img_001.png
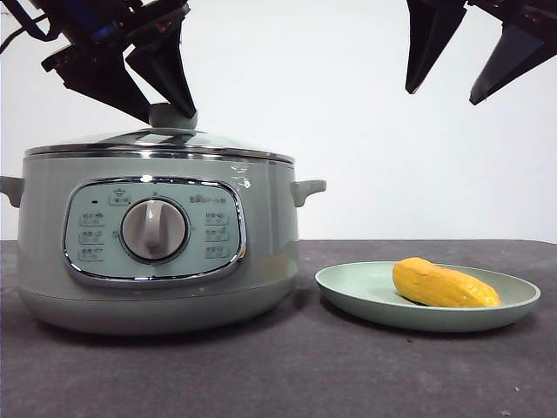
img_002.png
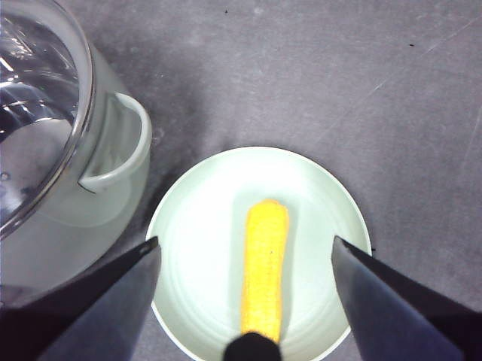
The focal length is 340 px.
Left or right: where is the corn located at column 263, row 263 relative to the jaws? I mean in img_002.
right
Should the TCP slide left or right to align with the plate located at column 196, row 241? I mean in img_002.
left
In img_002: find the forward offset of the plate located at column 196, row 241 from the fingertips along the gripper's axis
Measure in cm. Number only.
16.7
